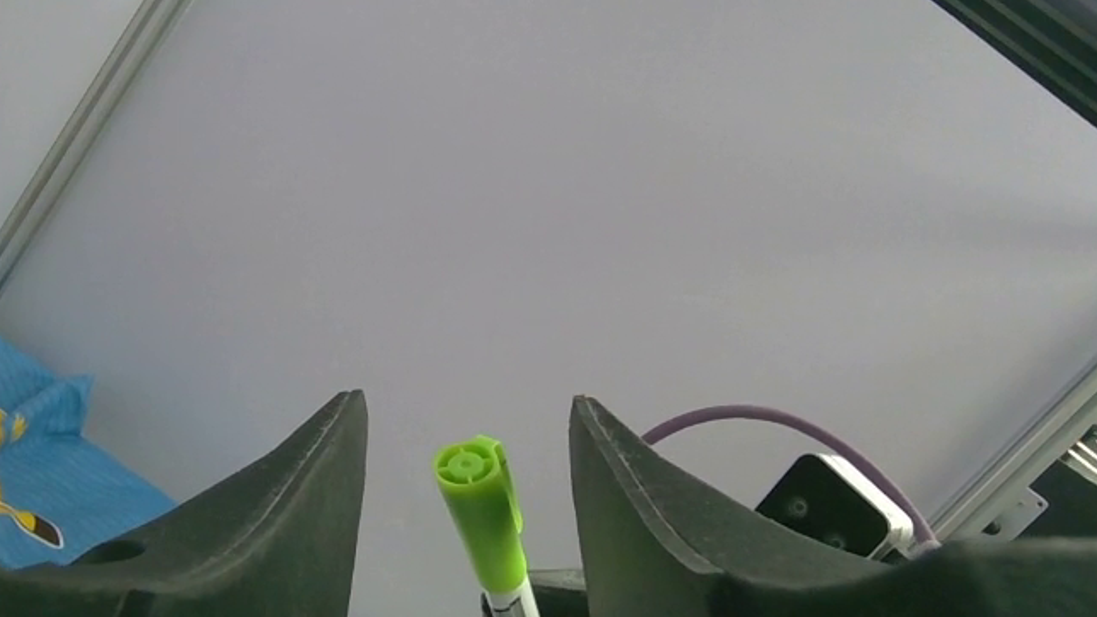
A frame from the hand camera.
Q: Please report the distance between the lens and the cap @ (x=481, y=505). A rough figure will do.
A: Approximately 13 cm.
